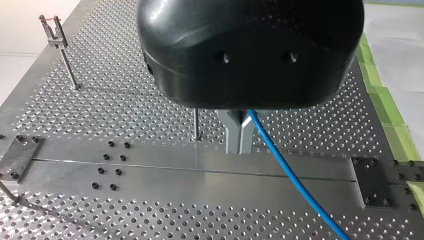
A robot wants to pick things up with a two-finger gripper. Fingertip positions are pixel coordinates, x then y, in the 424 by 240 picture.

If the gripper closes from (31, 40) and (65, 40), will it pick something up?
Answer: No

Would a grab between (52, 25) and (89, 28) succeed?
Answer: No

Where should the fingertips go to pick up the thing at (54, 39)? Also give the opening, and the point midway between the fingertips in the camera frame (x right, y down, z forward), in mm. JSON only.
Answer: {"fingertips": [[44, 40], [61, 23]], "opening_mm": 61, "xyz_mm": [-309, -186, 582]}

